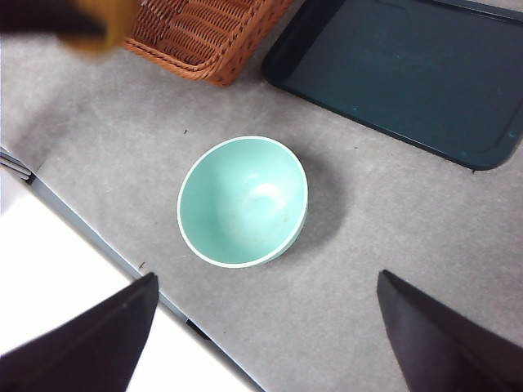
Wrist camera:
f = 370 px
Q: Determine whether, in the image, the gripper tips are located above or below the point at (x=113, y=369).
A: above
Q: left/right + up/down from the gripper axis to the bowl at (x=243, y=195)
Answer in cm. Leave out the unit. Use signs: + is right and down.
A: [-2.5, 6.4]
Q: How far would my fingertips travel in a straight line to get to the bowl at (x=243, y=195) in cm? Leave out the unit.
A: 25.6
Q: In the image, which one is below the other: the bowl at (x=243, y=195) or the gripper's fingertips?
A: the gripper's fingertips
